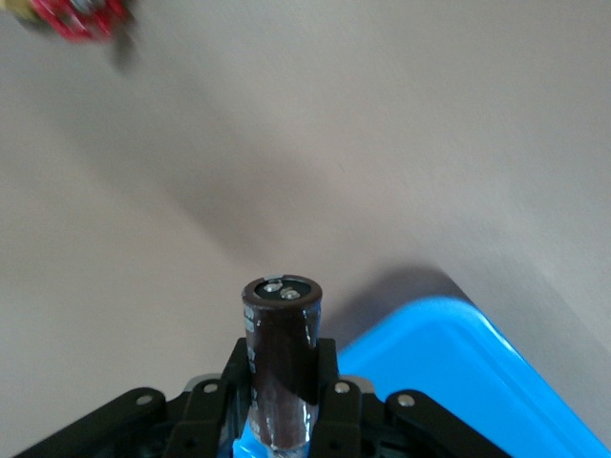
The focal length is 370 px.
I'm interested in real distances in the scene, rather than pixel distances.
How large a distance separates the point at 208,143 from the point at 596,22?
227 mm

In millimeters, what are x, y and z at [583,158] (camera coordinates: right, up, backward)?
(162, 44, -216)

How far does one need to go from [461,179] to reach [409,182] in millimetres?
32

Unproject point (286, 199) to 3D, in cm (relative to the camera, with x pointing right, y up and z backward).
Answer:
(-1.4, 2.2, -24.3)

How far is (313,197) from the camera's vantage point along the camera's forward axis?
9.46 inches

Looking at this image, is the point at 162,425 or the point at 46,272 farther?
the point at 46,272

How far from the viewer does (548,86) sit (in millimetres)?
207

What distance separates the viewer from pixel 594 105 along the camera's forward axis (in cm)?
20.7

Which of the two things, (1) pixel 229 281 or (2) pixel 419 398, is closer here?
(2) pixel 419 398

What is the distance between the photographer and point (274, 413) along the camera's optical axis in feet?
0.454

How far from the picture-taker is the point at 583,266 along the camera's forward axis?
0.235 meters

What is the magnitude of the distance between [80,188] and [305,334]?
8.29 inches

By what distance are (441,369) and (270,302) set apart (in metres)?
0.183

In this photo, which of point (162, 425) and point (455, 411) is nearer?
point (162, 425)

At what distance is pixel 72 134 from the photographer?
0.245 meters

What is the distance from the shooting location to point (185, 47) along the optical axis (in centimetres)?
22.1

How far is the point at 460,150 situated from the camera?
0.222 meters

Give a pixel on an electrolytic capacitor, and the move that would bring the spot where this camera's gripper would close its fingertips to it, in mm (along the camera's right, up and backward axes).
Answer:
(282, 358), offset (1, 17, 32)
